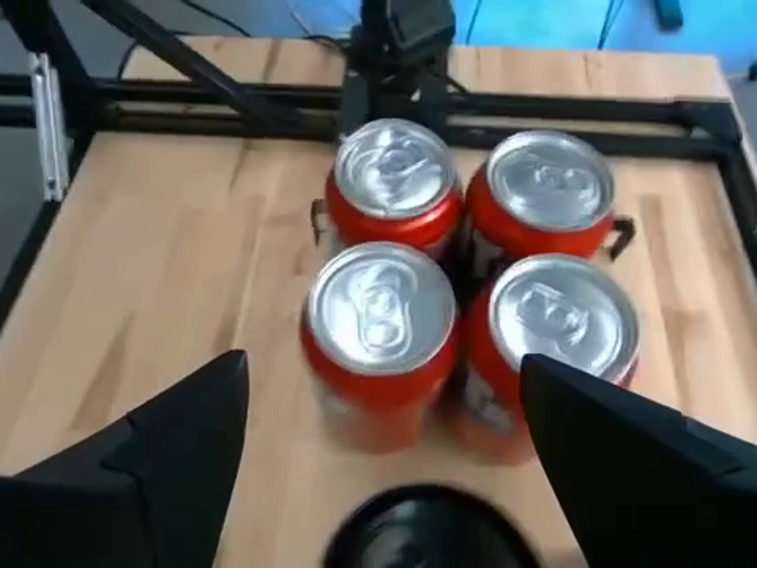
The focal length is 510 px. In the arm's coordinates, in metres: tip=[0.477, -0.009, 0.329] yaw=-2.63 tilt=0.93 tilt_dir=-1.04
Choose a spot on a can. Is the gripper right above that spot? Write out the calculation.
Can: at (379, 317)
Spot straight below the gripper: (377, 542)
Offset right in the picture ~ -0.002 m
Offset up in the picture ~ 0.048 m
Picture right, in the arm's axes = (cos(yaw), sin(yaw)) = (cos(-2.63), sin(-2.63)) = (-0.872, -0.490)
Picture up, in the arm's axes = (-sin(yaw), cos(yaw)) = (0.490, -0.872)
Move = offset right * picture right + offset up * picture up = -0.002 * (-0.872, -0.490) + 0.048 * (0.490, -0.872) = (0.025, -0.041) m
Goal = tip + move = (0.477, -0.009) + (0.025, -0.041) = (0.502, -0.050) m
Length of the move = sqrt(0.025**2 + (-0.041)**2) = 0.048 m
Lined up (within 0.02 m)? 0.048 >= 0.02, so no
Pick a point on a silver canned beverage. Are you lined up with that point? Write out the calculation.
Silver canned beverage: at (393, 188)
Spot straight below the gripper: (377, 542)
Offset right in the picture ~ 0.007 m
Offset up in the picture ~ 0.108 m
Picture right, in the arm's axes = (cos(yaw), sin(yaw)) = (cos(-2.63), sin(-2.63)) = (-0.872, -0.490)
Picture up, in the arm's axes = (-sin(yaw), cos(yaw)) = (0.490, -0.872)
Move = offset right * picture right + offset up * picture up = 0.007 * (-0.872, -0.490) + 0.108 * (0.490, -0.872) = (0.047, -0.098) m
Goal = tip + move = (0.477, -0.009) + (0.047, -0.098) = (0.524, -0.107) m
Length of the move = sqrt(0.047**2 + (-0.098)**2) = 0.109 m
Lined up (within 0.02 m)? 0.109 >= 0.02, so no
